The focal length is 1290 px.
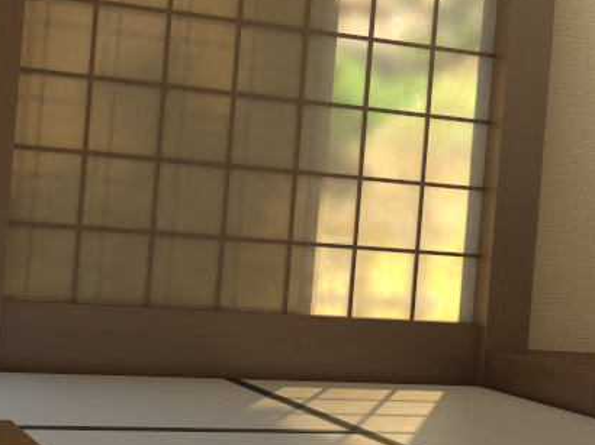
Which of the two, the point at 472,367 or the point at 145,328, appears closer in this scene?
the point at 145,328

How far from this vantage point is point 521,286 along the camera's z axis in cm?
483

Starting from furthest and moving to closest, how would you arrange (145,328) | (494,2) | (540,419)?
(494,2) → (145,328) → (540,419)

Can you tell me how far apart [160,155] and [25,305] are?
68 cm

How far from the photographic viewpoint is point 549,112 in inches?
195

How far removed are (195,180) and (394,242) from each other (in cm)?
80

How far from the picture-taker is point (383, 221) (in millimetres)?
4693

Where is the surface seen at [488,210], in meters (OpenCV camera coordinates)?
(0.70, -0.04, 4.81)

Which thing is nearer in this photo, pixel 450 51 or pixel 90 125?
pixel 90 125

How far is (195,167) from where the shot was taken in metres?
4.39

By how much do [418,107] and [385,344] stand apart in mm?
870

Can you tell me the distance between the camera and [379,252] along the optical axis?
4.69m

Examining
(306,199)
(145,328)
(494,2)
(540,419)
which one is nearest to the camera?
(540,419)

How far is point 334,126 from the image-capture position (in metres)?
4.60

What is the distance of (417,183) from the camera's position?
4.74m

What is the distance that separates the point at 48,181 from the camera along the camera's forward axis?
418 cm

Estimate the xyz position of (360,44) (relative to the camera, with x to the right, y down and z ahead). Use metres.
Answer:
(0.22, -0.64, 4.63)

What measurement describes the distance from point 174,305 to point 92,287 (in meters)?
0.30

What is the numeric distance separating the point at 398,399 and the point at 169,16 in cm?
148

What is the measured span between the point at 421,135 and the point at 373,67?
0.31 metres

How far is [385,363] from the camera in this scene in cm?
466

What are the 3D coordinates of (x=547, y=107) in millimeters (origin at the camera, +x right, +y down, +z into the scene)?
(945, -434, 4943)
